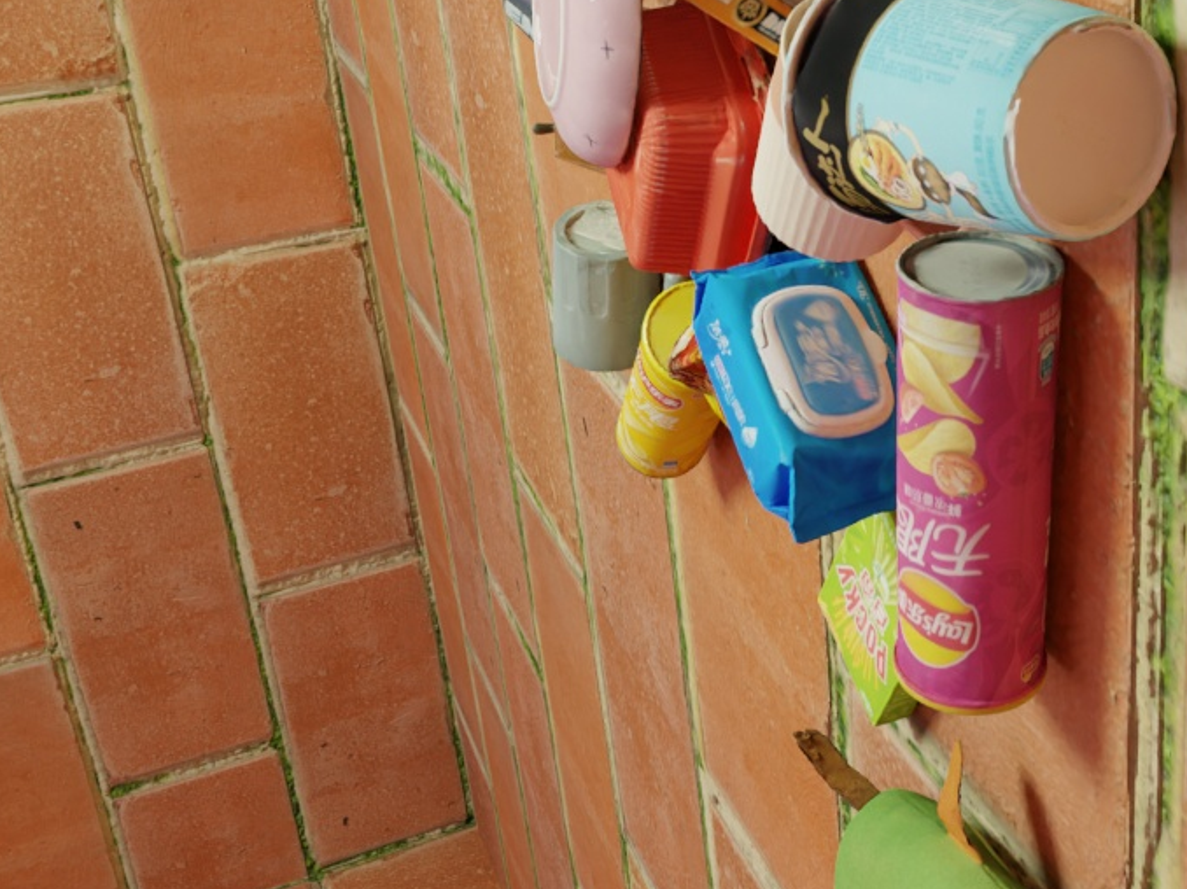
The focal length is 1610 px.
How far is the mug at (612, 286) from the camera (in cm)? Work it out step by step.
Edge pixels: (606, 200), (602, 371)
True size across the line of sight ≈ 12.8 cm
Apparent size = √((606 - 602)² + (371 - 200)²) = 171 px
Depth = focal length × true size / apparent size = 1610 × 12.8 / 171 = 120.5 cm
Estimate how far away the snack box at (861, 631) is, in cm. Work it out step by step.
Edge pixels: (853, 523), (877, 725)
True size across the line of sight ≈ 11.2 cm
Apparent size = √((877 - 853)² + (725 - 523)²) = 203 px
Depth = focal length × true size / apparent size = 1610 × 11.2 / 203 = 88.8 cm
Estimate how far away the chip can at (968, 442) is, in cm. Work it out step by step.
Edge pixels: (977, 231), (974, 715)
True size across the line of sight ≈ 21.1 cm
Apparent size = √((977 - 974)² + (715 - 231)²) = 484 px
Depth = focal length × true size / apparent size = 1610 × 21.1 / 484 = 70.2 cm
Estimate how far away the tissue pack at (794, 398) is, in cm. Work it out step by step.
Edge pixels: (766, 255), (856, 522)
True size across the line of sight ≈ 14.5 cm
Apparent size = √((856 - 766)² + (522 - 255)²) = 282 px
Depth = focal length × true size / apparent size = 1610 × 14.5 / 282 = 82.8 cm
